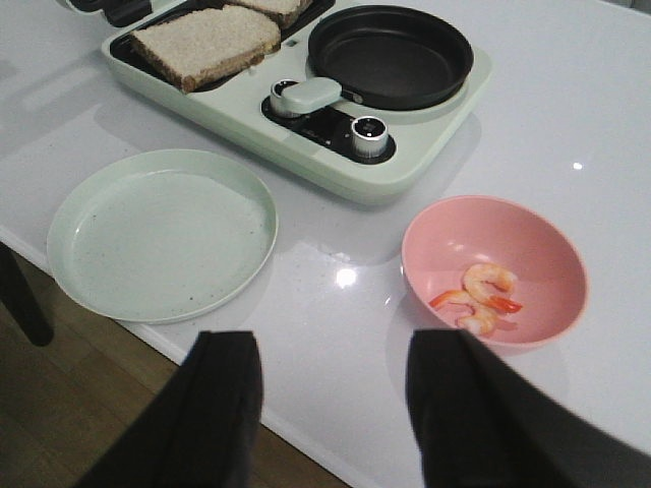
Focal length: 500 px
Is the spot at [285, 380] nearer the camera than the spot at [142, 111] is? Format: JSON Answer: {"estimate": true}
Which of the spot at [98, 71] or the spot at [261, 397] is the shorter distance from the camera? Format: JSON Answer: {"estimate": "spot at [261, 397]"}
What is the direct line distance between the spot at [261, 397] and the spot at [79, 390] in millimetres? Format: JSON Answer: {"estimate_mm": 1176}
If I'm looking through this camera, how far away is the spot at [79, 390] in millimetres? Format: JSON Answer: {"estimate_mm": 1122}
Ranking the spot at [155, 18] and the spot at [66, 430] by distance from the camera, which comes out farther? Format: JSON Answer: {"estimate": "spot at [66, 430]"}
